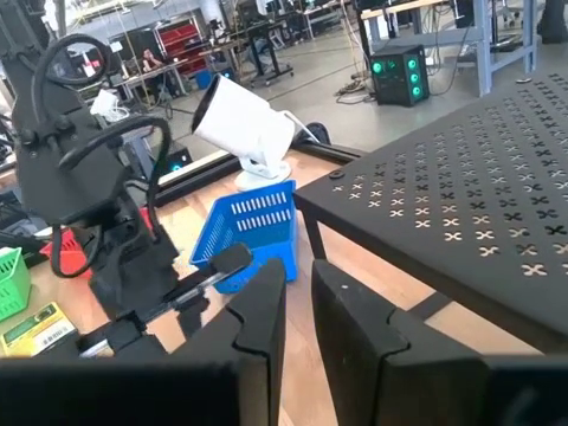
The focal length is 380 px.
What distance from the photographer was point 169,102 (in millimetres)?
4396

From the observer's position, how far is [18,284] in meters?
0.524

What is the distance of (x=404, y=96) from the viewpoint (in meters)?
3.442

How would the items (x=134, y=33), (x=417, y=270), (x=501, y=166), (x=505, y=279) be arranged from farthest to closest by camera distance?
(x=134, y=33), (x=501, y=166), (x=417, y=270), (x=505, y=279)

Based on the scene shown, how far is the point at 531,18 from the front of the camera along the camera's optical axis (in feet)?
10.184

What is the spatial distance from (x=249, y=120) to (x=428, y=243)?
0.483 meters

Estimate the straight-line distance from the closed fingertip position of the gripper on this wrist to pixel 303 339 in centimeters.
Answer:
24.7

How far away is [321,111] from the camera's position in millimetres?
4117

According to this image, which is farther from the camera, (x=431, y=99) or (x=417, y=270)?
(x=431, y=99)

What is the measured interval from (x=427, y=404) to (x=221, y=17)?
510.4 centimetres

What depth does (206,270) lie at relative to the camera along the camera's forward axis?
1.065 feet

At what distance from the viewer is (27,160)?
0.800ft

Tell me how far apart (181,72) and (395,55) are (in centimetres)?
249.8

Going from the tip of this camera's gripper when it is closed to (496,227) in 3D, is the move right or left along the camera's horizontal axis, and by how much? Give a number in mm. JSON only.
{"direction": "right", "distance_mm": 78}

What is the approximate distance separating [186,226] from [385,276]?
352 mm

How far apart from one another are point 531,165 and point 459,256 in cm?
7.8

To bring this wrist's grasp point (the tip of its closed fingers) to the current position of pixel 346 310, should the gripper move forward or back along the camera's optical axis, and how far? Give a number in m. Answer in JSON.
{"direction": "back", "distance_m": 0.032}

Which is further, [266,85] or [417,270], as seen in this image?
[266,85]

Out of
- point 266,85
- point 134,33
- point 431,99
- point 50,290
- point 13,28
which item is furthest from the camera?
point 266,85

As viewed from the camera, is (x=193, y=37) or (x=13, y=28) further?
(x=193, y=37)

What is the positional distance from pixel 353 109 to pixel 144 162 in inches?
98.74

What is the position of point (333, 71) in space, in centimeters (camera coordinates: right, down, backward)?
(62.7, -182.4, -496.3)

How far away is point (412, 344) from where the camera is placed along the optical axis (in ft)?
0.206

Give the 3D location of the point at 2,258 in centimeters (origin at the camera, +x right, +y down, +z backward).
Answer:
(-44.1, 7.2, -57.8)

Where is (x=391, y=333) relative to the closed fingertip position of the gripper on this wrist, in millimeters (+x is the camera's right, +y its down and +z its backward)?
(13, 3, 44)

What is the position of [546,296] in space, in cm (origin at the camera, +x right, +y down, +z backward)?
(8.0, 2.5, -12.0)

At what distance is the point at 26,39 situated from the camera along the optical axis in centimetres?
26.8
